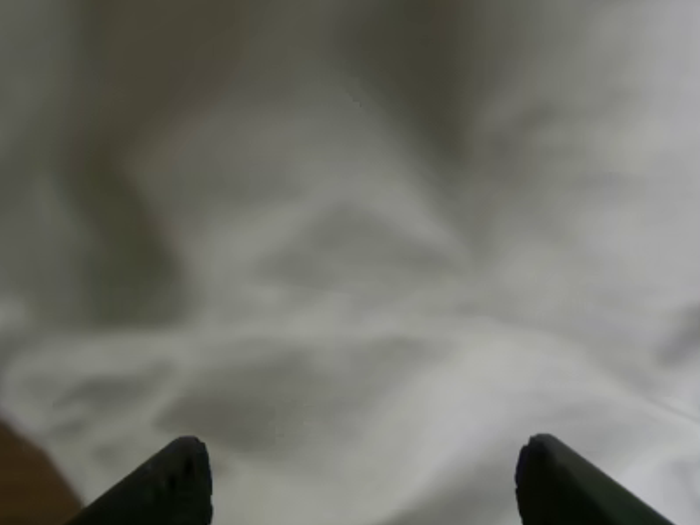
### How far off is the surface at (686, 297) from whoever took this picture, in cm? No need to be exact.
I'd estimate 13cm.

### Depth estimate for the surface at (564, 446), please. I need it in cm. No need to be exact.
The camera is 9cm from the surface at (564, 446).

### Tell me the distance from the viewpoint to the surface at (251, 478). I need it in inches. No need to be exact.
It's roughly 6in from the lens.

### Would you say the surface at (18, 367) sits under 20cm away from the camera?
Yes.

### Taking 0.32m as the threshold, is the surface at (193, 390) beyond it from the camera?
No.

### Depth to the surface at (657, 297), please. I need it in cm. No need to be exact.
13cm from the camera.

